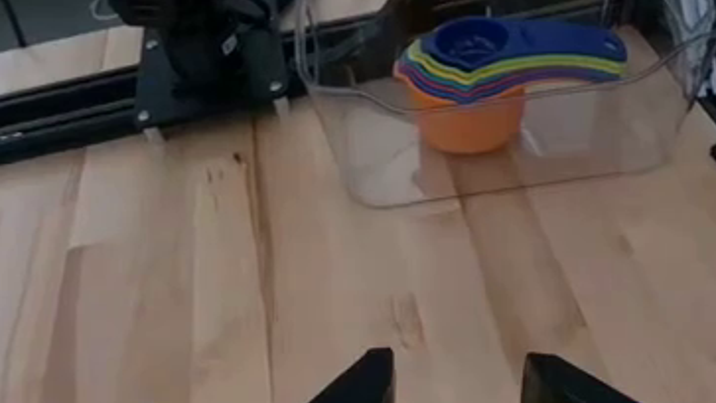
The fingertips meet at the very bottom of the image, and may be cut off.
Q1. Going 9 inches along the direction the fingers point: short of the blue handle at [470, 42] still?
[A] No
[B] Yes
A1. [B] Yes

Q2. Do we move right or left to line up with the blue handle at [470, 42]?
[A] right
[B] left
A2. [A] right

